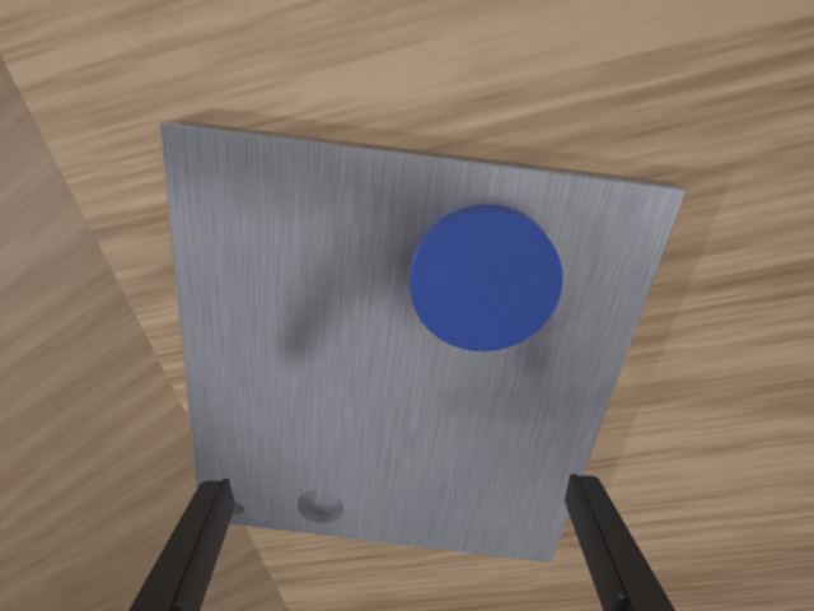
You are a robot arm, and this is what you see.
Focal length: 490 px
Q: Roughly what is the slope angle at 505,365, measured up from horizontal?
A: 0°
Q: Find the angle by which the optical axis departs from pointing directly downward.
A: 26°
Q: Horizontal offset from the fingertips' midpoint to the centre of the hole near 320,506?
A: 2 in
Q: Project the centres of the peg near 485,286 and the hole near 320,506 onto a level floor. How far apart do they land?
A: 4 in
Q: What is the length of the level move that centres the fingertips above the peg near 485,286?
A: 2 in
